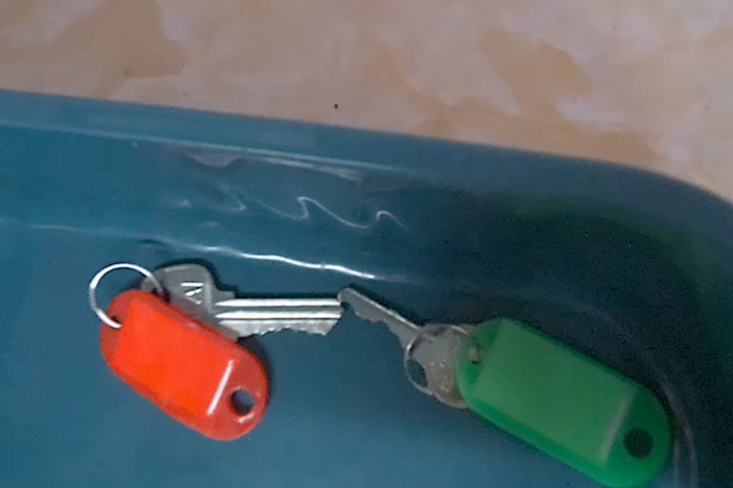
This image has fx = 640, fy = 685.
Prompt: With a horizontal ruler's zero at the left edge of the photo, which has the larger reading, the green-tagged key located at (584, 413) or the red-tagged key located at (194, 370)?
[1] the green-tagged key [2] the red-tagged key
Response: [1]

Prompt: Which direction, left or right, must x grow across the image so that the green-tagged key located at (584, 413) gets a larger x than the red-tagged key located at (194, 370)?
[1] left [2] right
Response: [2]

